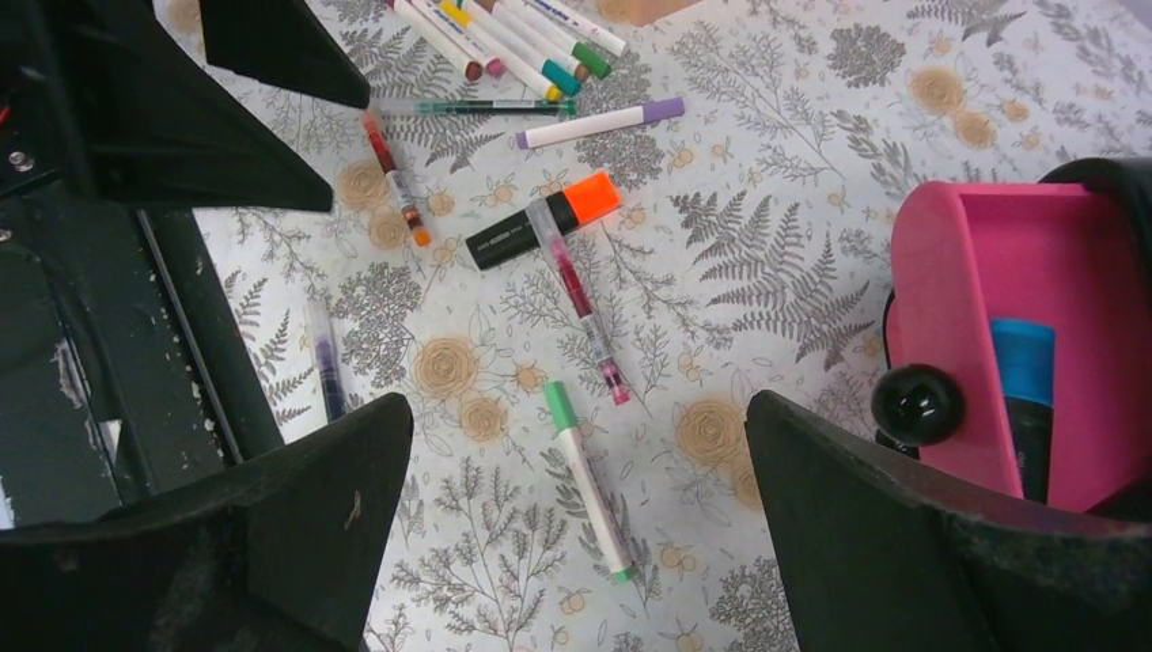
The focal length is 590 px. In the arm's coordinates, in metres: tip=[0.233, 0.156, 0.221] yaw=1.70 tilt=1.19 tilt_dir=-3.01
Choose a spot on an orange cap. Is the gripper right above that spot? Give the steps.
Orange cap: at (594, 196)
Where the gripper would land: (584, 472)
Offset right in the image ≈ 0.007 m
Offset up in the image ≈ 0.180 m
Image right, in the arm's axes = (cos(yaw), sin(yaw)) = (cos(1.70), sin(1.70)) = (-0.129, 0.992)
Image up, in the arm's axes = (-sin(yaw), cos(yaw)) = (-0.992, -0.129)
Move = offset right · image right + offset up · image up = 0.007 · (-0.129, 0.992) + 0.180 · (-0.992, -0.129) = (-0.179, -0.016) m
Target = tip + move = (0.233, 0.156) + (-0.179, -0.016) = (0.054, 0.140) m
Length of the move = √((-0.179)² + (-0.016)²) = 0.180 m
Lined up (within 0.02 m)? 0.180 ≥ 0.02, so no
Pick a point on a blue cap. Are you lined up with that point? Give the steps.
Blue cap: at (1022, 338)
Where the gripper would land: (584, 472)
Offset right in the image ≈ 0.172 m
Offset up in the image ≈ 0.038 m
Image right, in the arm's axes = (cos(yaw), sin(yaw)) = (cos(1.70), sin(1.70)) = (-0.129, 0.992)
Image up, in the arm's axes = (-sin(yaw), cos(yaw)) = (-0.992, -0.129)
Move = offset right · image right + offset up · image up = 0.172 · (-0.129, 0.992) + 0.038 · (-0.992, -0.129) = (-0.060, 0.166) m
Target = tip + move = (0.233, 0.156) + (-0.060, 0.166) = (0.173, 0.322) m
Length of the move = √((-0.060)² + 0.166²) = 0.177 m
Lined up (within 0.02 m)? 0.177 ≥ 0.02, so no
